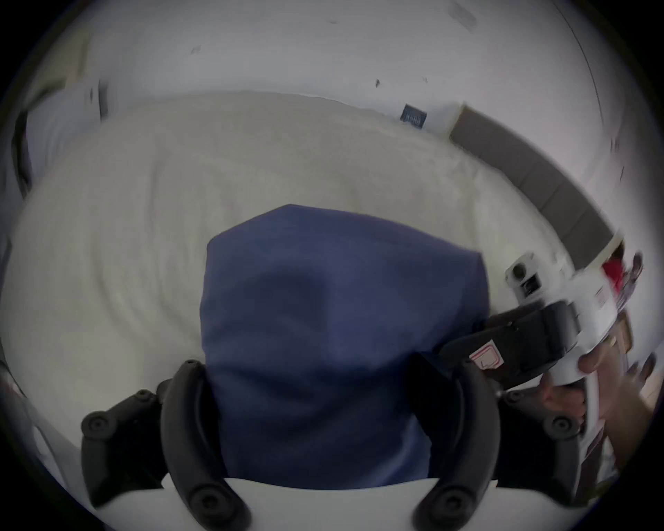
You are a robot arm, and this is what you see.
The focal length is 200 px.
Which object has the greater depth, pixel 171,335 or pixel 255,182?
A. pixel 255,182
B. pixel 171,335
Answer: A. pixel 255,182
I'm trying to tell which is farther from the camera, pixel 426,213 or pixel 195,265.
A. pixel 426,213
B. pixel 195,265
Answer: A. pixel 426,213
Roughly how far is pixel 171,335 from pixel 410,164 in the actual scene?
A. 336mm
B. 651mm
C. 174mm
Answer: A. 336mm
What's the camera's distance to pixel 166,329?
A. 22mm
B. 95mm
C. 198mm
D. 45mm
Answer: B. 95mm
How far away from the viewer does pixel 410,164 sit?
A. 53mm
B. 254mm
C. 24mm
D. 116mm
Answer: B. 254mm
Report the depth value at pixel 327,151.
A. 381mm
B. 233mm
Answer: B. 233mm
